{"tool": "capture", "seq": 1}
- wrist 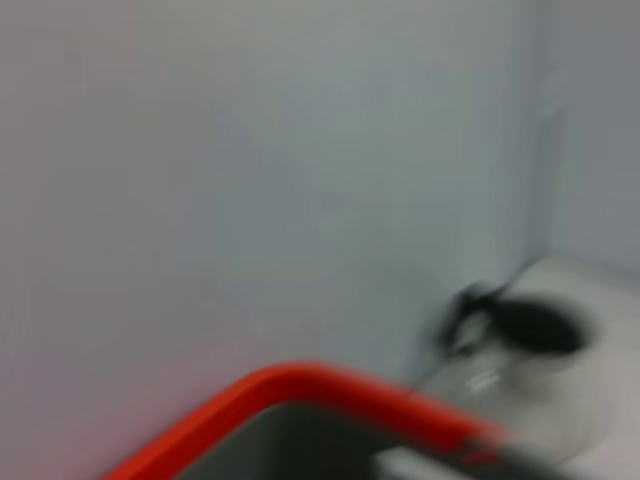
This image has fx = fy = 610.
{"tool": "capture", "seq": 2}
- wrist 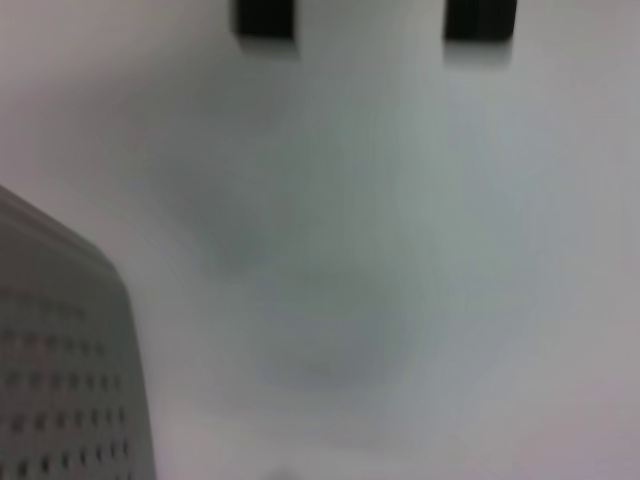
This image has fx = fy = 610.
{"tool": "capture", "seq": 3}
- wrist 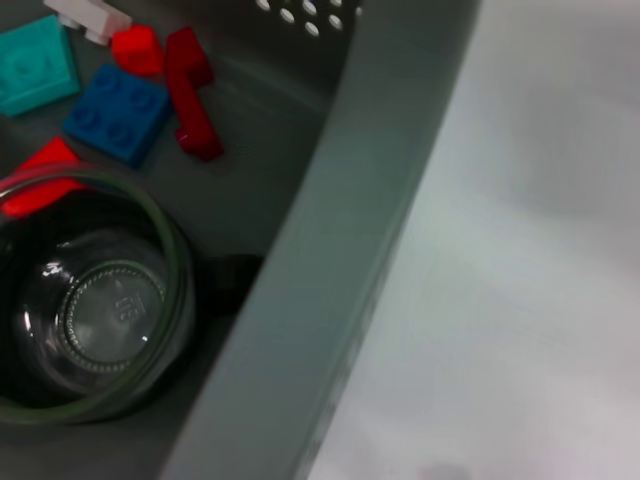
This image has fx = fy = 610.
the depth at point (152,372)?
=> 17.5 cm
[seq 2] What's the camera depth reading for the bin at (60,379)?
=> 16.7 cm
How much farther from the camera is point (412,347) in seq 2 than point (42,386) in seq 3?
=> 4.1 cm
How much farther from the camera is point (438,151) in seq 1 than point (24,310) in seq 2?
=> 38.3 cm
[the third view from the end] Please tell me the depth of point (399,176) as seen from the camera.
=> 50.6 cm
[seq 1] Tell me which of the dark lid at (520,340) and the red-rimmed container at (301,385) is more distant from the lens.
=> the dark lid
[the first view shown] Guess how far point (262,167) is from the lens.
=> 35.8 cm
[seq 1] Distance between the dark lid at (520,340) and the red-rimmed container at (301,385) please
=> 24.9 cm
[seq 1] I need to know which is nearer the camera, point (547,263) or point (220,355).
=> point (220,355)
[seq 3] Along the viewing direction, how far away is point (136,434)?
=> 20.9 cm
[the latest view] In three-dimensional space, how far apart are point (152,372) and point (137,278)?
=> 5.3 cm
